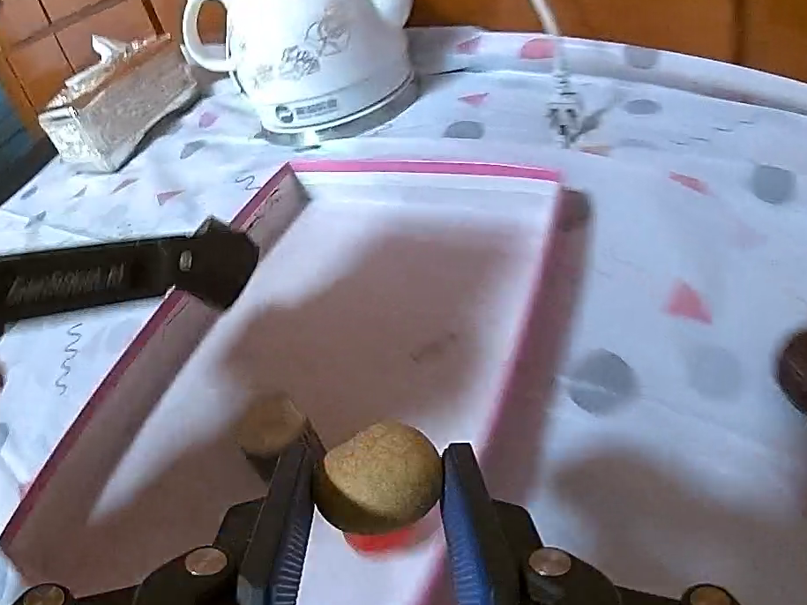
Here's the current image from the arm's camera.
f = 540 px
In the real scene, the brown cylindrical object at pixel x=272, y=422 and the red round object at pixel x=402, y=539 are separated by 7.0 cm, point to point.
